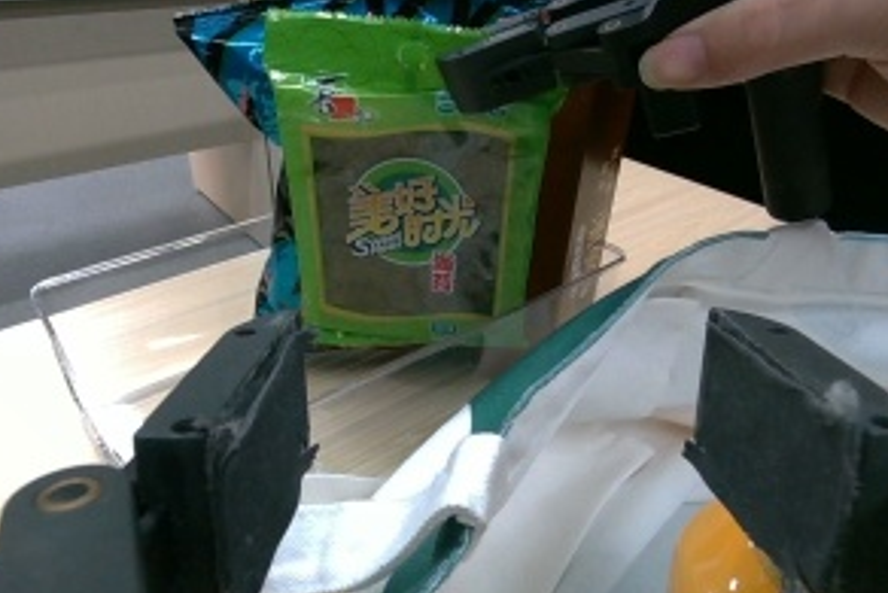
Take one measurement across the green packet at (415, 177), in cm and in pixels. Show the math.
Actual size ≈ 14.2 cm
Edges: (415, 22), (415, 342)
Size in the image = 342 − 22 = 320 px
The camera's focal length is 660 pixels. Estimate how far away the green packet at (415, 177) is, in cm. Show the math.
Distance from the camera = focal length × actual size ÷ size in the image = 660 × 14.2 ÷ 320 = 29.3 cm
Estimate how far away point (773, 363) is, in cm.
8.2
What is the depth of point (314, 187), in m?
0.27
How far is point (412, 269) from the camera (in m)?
0.29
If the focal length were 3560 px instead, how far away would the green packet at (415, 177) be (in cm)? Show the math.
Distance from the camera = focal length × actual size ÷ size in the image = 3560 × 14.2 ÷ 320 = 158.0 cm
